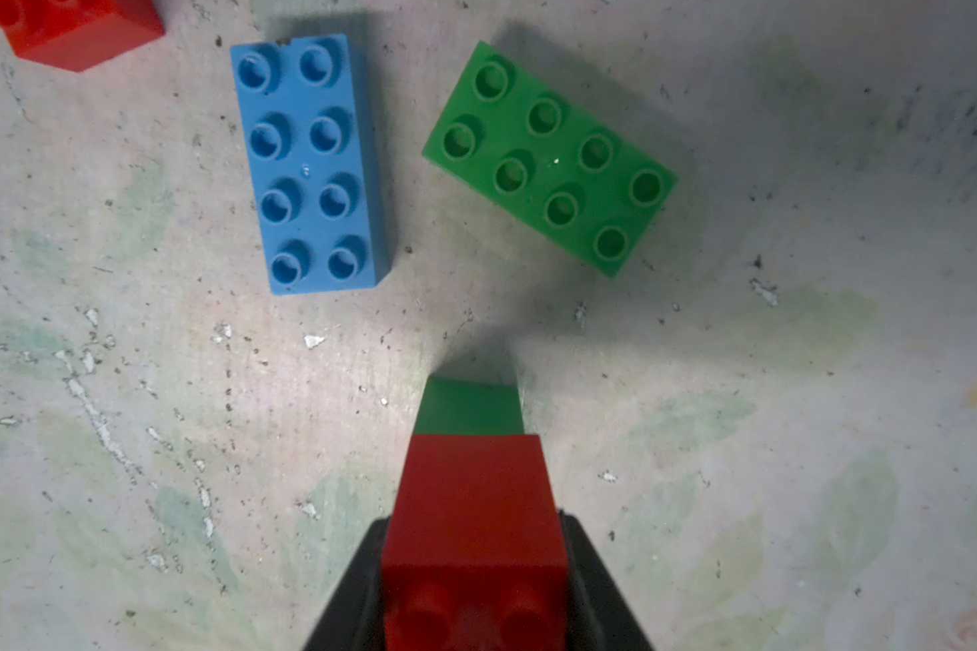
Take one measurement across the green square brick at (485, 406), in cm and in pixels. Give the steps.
Real size ≈ 3.2 cm
Edges: (420, 405), (521, 408)
Size in the image = sqrt((521 - 420)^2 + (408 - 405)^2) = 101 px
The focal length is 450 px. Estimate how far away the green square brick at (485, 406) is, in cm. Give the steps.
Depth = focal length * real size / size in the image = 450 * 3.2 / 101 = 14.3 cm
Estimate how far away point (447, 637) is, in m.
0.07
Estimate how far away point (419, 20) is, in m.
0.14
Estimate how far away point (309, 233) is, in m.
0.13
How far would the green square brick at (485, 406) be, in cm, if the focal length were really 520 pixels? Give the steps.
Depth = focal length * real size / size in the image = 520 * 3.2 / 101 = 16.5 cm
